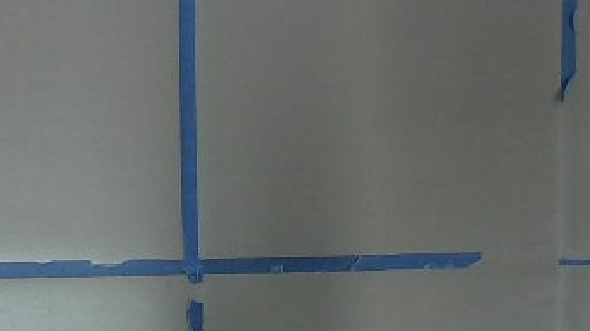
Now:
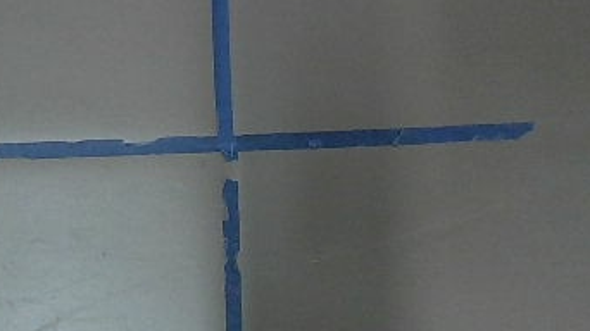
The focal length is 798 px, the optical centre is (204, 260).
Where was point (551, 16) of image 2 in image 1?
[497, 155]
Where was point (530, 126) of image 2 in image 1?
[479, 256]
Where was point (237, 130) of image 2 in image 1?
[202, 253]
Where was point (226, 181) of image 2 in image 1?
[191, 303]
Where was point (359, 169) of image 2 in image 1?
[319, 294]
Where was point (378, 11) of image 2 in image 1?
[337, 146]
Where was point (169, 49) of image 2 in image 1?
[139, 176]
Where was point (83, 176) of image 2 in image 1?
[51, 296]
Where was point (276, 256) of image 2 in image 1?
out of view
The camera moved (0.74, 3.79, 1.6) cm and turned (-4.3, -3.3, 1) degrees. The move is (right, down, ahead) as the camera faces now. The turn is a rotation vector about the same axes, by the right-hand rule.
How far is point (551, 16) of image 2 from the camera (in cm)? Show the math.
In image 1: (497, 155)
Lens distortion: small
With the camera's turn undone = (497, 155) rotated by (4.3, 3.3, -1) degrees = (552, 84)
Shift in y = 84 - 16 = 68 px
Pixels from centre = 84 - 260 = -176 px
Depth = (focal length * move down - pixels from centre * move ahead) / shift = (798 * 3.79 - (-176) * 1.6) / 68 = (3024.42 - (-281.6)) / 68 = 3306.02 / 68 = 48.6 cm
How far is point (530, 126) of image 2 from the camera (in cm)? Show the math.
In image 1: (479, 256)
Lens distortion: small
With the camera's turn undone = (479, 256) rotated by (4.3, 3.3, -1) degrees = (532, 190)
Shift in y = 190 - 126 = 64 px
Pixels from centre = 190 - 260 = -70 px
Depth = (focal length * move down - pixels from centre * move ahead) / shift = (798 * 3.79 - (-70) * 1.6) / 64 = (3024.42 - (-112)) / 64 = 3136.42 / 64 = 49.0 cm
